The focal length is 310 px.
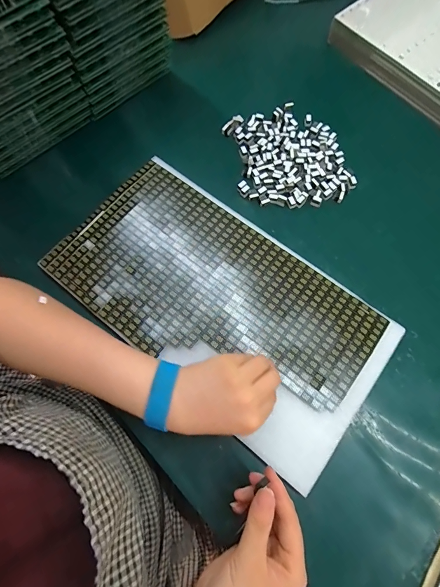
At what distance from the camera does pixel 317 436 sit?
0.316 meters

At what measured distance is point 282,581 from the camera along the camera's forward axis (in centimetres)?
23.5

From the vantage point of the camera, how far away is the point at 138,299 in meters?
0.357

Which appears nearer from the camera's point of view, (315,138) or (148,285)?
(148,285)

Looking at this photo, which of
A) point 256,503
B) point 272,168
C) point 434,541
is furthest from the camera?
point 272,168

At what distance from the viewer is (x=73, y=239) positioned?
37.6 cm

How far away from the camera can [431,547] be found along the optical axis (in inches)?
11.56

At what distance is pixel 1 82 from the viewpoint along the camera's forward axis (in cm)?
32.8

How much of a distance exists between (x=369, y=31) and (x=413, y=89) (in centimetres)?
11.4

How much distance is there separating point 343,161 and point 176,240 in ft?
0.848

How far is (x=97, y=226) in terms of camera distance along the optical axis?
0.385 meters

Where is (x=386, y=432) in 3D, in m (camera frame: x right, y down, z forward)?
(0.176, 0.146, 0.328)

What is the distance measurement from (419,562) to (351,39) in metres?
0.677

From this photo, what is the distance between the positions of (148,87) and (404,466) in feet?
1.960

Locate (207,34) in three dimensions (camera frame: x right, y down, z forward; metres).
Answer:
(-0.022, -0.434, 0.521)

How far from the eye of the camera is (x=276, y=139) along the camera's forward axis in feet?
1.446

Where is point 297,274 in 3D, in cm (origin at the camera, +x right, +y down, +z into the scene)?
(9.2, -2.2, 37.0)

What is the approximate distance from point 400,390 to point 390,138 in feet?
1.207

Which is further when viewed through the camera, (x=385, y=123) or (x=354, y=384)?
(x=385, y=123)

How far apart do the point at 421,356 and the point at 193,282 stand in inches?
10.78

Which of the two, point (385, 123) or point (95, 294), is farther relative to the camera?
point (385, 123)

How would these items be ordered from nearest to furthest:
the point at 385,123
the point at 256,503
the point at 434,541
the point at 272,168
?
the point at 256,503
the point at 434,541
the point at 272,168
the point at 385,123

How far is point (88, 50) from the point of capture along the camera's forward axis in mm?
376
